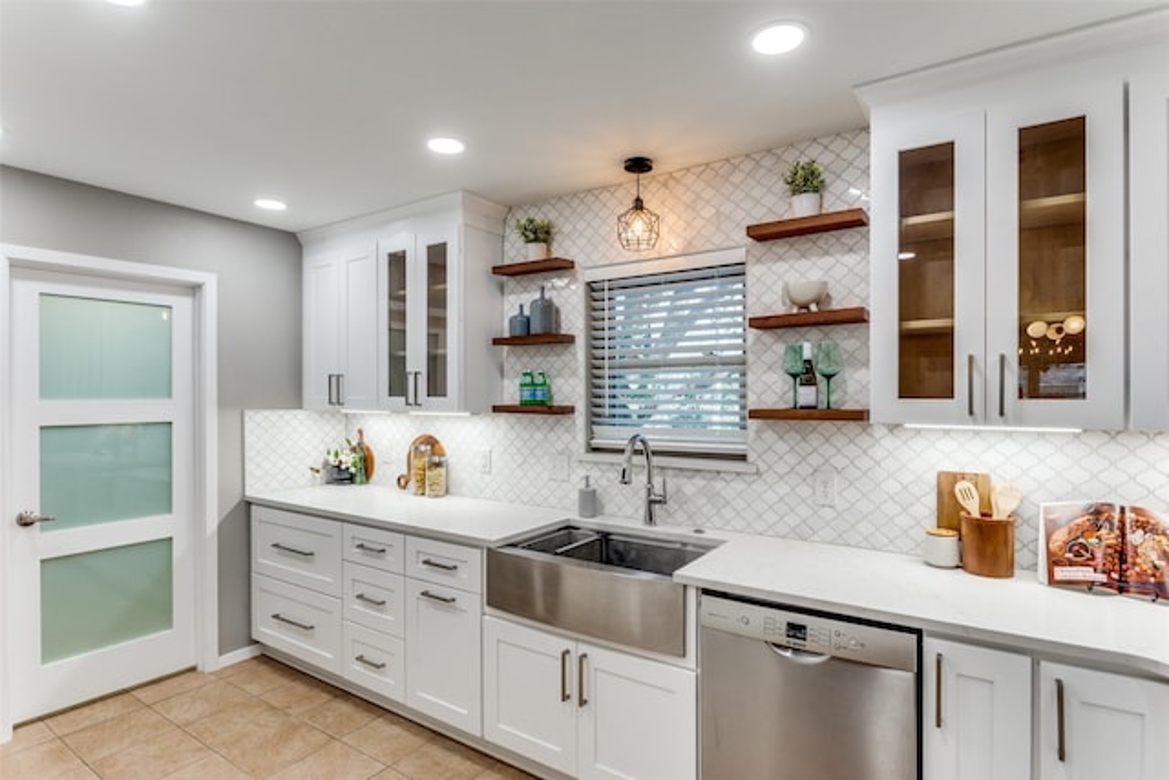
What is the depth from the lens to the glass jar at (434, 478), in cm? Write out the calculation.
Edges: (436, 455), (436, 497)
Real span parallel to the image plane ≈ 23.5 cm
Span in the image = 497 - 455 = 42 px
Focal length ≈ 620 px
Distance = focal length * real span / span in the image = 620 * 23.5 / 42 = 346.9 cm
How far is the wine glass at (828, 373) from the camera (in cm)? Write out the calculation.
Edges: (828, 340), (828, 409)
Real span parallel to the image plane ≈ 25.9 cm
Span in the image = 409 - 340 = 69 px
Distance = focal length * real span / span in the image = 620 * 25.9 / 69 = 232.7 cm
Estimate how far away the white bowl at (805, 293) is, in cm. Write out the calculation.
Edges: (784, 296), (828, 293)
Real span parallel to the image plane ≈ 17.0 cm
Span in the image = sqrt((828 - 784)^2 + (296 - 293)^2) = 44 px
Distance = focal length * real span / span in the image = 620 * 17.0 / 44 = 239.5 cm
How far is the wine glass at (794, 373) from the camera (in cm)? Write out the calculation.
Edges: (793, 343), (793, 407)
Real span parallel to the image plane ≈ 24.6 cm
Span in the image = 407 - 343 = 64 px
Distance = focal length * real span / span in the image = 620 * 24.6 / 64 = 238.3 cm
